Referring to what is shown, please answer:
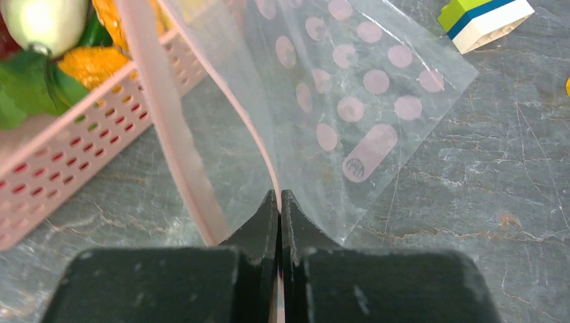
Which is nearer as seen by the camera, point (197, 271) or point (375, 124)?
point (197, 271)

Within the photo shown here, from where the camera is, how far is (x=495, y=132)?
28.0 centimetres

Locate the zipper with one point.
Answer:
(161, 114)

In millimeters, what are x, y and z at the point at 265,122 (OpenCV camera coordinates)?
(-17, -37, 268)

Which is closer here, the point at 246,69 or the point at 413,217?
the point at 413,217

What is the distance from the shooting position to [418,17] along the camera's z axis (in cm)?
30.8

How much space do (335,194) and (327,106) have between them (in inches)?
3.28

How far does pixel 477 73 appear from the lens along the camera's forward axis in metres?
0.295

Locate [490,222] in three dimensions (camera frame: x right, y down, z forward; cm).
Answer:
(18.5, 5.4, 25.8)

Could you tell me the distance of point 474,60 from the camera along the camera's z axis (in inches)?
11.77

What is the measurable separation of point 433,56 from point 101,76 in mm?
313

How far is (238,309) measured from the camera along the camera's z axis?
3.5cm

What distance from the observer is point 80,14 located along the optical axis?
24.5 centimetres

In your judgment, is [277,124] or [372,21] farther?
[372,21]

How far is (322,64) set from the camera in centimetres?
28.6

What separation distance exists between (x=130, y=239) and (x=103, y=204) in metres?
0.038

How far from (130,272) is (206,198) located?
221mm

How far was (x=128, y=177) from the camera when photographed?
249 mm
